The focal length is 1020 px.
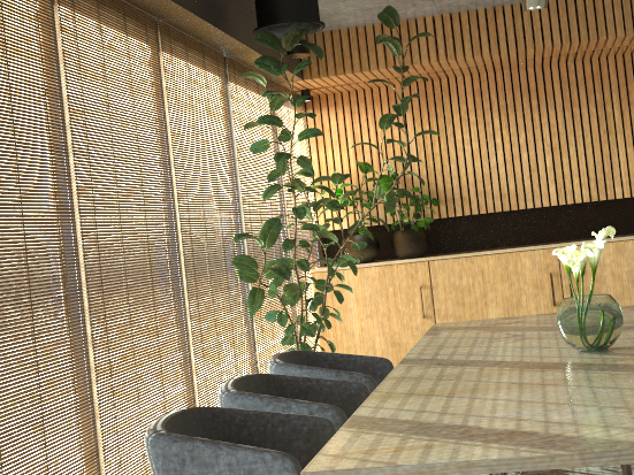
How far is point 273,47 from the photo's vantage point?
7078mm

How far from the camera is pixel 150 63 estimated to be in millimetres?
6300

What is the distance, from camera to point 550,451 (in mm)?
2710

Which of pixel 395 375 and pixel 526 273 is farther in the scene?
pixel 526 273

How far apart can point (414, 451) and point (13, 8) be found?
115 inches

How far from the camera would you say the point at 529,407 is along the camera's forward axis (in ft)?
11.0

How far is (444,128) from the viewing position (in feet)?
34.2

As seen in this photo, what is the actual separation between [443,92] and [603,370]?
678 centimetres

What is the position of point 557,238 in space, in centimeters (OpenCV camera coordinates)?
(247, 1, 1041)

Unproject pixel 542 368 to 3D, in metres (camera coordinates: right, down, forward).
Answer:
(0.93, 0.54, 4.18)

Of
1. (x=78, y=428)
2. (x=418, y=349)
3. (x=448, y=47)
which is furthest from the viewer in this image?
(x=448, y=47)

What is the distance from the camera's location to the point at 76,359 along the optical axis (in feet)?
16.1

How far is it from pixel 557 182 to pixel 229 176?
3.93 metres

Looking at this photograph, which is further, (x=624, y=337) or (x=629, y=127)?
(x=629, y=127)

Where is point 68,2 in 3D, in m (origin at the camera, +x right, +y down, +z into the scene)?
(-1.27, -1.20, 5.23)

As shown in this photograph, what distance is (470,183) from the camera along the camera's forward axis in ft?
34.1

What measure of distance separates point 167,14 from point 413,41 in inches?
137

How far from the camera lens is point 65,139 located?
503cm

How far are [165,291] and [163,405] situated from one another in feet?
2.23

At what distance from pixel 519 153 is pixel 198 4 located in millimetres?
4857

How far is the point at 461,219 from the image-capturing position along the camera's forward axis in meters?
10.6

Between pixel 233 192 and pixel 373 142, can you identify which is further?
pixel 373 142

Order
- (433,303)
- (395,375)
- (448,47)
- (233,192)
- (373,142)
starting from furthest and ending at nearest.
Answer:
1. (373,142)
2. (433,303)
3. (448,47)
4. (233,192)
5. (395,375)
